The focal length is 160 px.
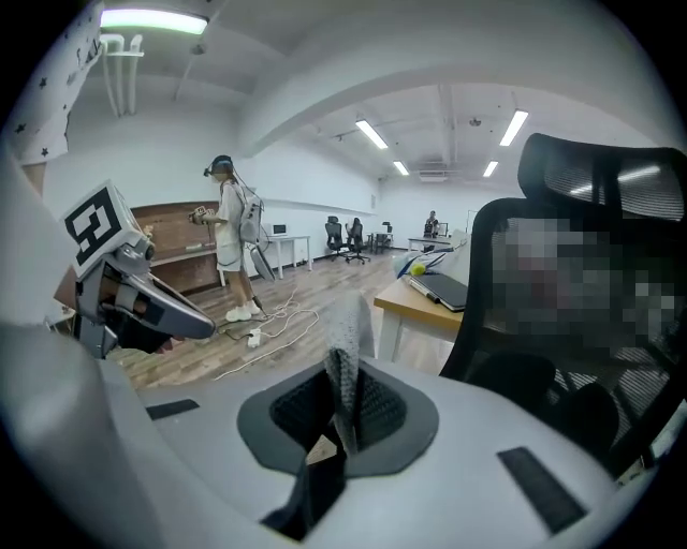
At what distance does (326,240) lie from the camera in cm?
431.1

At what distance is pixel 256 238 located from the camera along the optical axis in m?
1.305

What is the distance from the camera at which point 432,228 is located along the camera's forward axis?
4272 millimetres

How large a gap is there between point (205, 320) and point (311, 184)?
3.906 meters

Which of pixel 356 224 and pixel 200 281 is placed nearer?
pixel 200 281

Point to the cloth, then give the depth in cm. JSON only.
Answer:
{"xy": [346, 370], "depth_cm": 8.3}

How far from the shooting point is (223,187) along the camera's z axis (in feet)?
3.618

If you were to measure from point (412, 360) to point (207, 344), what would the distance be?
5.603 feet

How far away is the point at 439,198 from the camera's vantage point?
4.650m

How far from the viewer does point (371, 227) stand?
587.4 cm

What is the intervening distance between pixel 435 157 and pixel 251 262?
18.270 ft

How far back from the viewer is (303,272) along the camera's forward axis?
3.211m

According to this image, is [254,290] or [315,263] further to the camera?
[315,263]

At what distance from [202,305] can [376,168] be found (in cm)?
594.8

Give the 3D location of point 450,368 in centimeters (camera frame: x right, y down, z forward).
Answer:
(20.9, 18.0, 26.3)

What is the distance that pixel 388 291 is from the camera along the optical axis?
0.442 m

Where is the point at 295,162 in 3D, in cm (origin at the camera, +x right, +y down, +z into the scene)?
(-102.0, -238.8, 285.0)

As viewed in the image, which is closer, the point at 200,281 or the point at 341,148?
the point at 200,281
